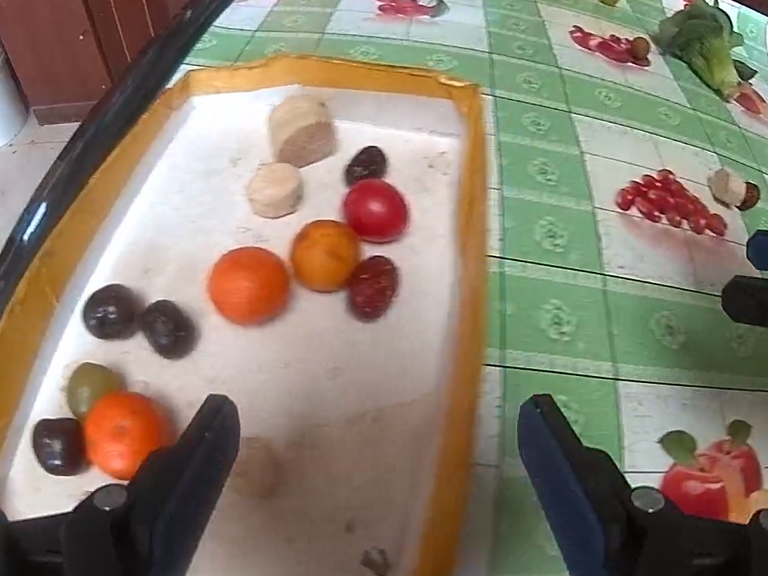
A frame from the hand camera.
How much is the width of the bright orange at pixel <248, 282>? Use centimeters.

around 3.4 cm

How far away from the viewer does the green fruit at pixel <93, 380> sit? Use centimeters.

around 16.8 cm

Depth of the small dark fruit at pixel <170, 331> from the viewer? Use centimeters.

around 18.8 cm

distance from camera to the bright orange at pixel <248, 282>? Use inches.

around 7.5 in

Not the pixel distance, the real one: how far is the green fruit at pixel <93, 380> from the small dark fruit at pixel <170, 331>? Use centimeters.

around 4.0 cm

